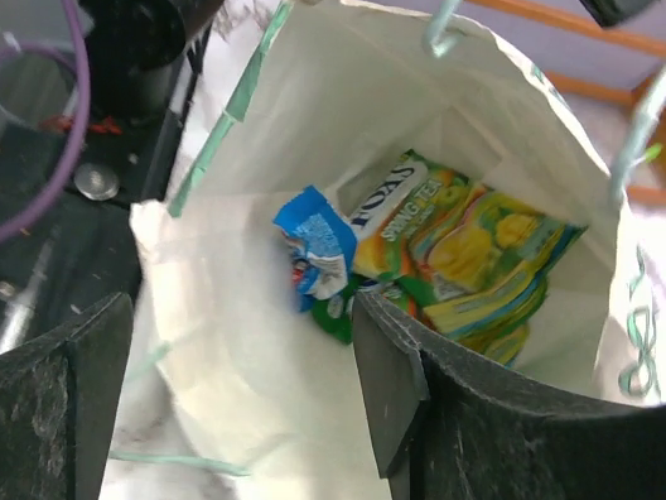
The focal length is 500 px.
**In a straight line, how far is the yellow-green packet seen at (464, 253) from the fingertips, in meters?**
Approximately 0.252 m

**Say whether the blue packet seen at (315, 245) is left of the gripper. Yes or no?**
No

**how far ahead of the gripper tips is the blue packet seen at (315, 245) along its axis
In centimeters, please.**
Approximately 9.3 cm

